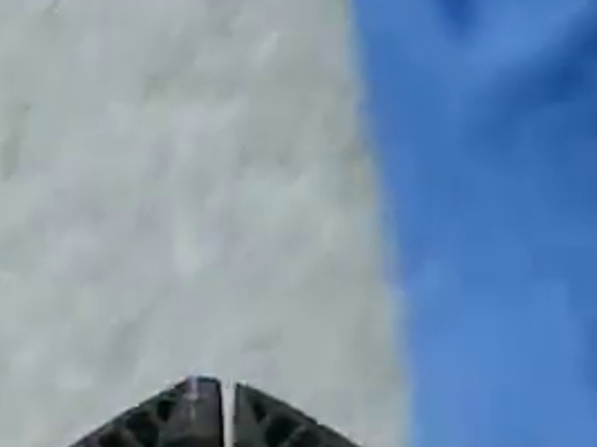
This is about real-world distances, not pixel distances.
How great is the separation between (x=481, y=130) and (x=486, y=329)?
4.2cm

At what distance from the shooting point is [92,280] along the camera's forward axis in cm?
24.1

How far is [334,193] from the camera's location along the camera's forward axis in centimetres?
22.3

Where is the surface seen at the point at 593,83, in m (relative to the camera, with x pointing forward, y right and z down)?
(0.206, 0.059, -0.028)

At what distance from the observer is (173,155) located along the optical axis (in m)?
0.233

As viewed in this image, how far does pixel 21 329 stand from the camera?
0.813 feet

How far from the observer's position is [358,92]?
0.721 feet

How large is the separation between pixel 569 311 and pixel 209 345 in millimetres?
80

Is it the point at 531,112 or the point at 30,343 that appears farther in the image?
the point at 30,343

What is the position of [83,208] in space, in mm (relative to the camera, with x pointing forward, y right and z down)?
(240, -51, -3)

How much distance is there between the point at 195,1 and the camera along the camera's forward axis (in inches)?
8.98

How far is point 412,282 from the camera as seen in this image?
22.1 centimetres

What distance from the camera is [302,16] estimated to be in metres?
0.222

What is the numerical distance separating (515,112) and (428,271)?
0.038m

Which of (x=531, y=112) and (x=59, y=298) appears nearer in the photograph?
(x=531, y=112)

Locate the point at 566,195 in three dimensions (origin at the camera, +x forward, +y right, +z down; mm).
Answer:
(210, 55, -6)

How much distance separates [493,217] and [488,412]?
4.2cm

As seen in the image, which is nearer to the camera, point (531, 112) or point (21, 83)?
point (531, 112)

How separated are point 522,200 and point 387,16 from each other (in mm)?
48

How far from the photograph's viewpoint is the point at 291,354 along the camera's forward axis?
230 mm

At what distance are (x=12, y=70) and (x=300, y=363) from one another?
98mm
